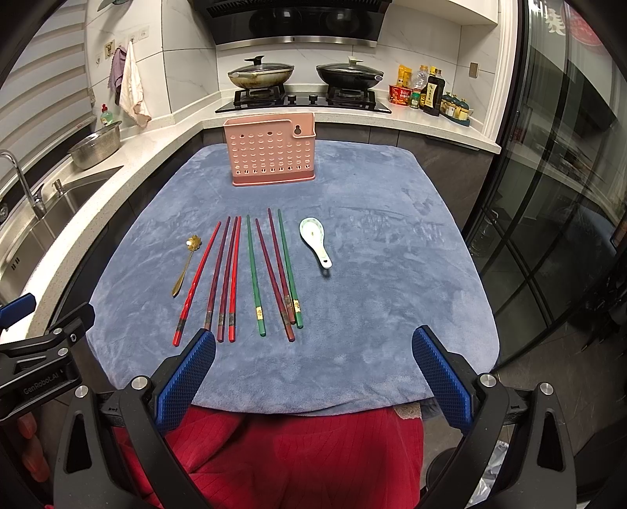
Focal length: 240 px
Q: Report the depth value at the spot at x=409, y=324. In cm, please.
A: 29.3 cm
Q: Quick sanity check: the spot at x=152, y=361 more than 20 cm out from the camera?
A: yep
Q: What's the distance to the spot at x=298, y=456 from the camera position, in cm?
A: 20.1 cm
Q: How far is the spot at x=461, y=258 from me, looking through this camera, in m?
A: 0.375 m
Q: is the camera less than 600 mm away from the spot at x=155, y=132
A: nope
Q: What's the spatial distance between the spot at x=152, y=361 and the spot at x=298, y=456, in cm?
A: 21.6 cm
